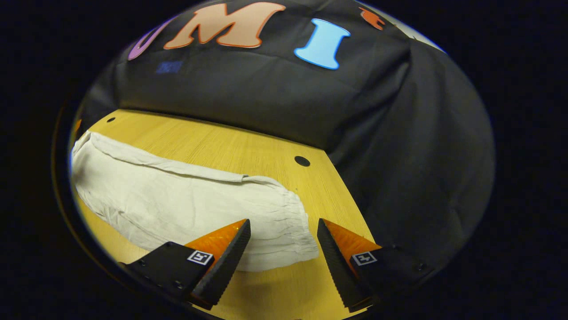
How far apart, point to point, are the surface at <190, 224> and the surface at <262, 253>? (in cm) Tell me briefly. Measured in 3D, the distance from the surface at <190, 224> to the surface at <262, 253> is 11.5 centimetres.
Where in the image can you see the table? <230, 146>
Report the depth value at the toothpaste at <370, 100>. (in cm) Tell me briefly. I can't find the toothpaste in this picture.
